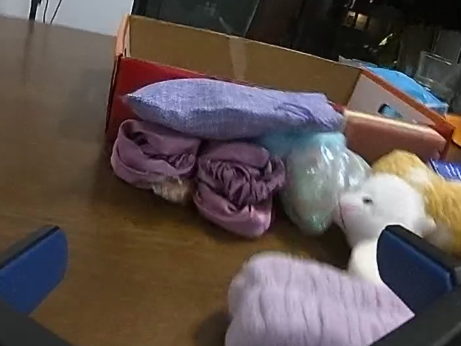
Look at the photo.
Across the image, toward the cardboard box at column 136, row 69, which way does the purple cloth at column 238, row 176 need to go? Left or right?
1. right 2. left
2. left
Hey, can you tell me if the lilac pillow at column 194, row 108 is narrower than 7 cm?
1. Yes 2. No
1. Yes
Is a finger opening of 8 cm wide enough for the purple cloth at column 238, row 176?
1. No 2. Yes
2. Yes
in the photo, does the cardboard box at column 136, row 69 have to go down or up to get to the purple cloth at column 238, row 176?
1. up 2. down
2. down
